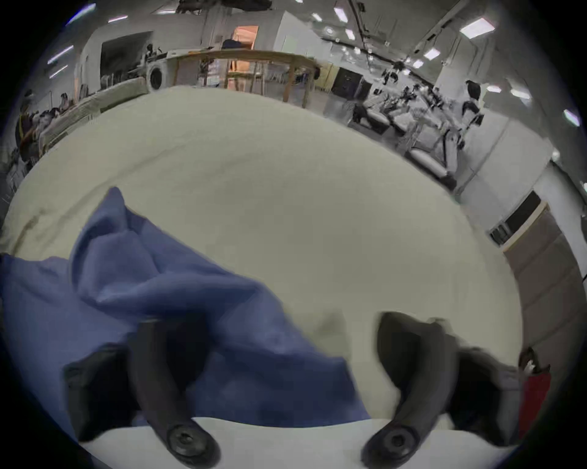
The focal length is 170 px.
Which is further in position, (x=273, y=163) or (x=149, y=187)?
(x=273, y=163)

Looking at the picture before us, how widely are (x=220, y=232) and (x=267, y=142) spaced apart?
20.3cm

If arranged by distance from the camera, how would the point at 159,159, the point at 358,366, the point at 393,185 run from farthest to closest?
the point at 393,185 → the point at 159,159 → the point at 358,366

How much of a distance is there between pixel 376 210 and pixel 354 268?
10.9cm

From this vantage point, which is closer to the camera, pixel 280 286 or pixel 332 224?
pixel 280 286

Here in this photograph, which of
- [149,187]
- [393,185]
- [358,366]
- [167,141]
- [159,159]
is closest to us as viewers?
[358,366]

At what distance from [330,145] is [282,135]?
105 millimetres

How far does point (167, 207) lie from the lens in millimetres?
144

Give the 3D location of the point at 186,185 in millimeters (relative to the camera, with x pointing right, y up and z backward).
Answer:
(-120, 56, -167)

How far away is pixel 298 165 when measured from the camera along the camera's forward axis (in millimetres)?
241

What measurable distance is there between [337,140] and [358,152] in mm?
59

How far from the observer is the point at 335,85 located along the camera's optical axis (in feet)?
17.38

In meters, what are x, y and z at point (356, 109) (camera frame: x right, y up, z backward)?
(1.123, 2.247, -2.442)

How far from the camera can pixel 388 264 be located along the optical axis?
167mm

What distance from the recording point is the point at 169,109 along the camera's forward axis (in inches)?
12.66

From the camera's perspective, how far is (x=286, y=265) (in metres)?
0.14

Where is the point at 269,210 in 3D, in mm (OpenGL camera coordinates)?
(-24, 24, -171)

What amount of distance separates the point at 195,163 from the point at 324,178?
0.585ft

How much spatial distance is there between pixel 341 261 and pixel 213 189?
151mm

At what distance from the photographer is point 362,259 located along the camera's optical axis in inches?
6.35

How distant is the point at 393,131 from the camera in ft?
10.41

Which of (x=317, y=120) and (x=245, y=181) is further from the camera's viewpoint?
(x=317, y=120)

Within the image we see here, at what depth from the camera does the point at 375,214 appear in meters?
0.21
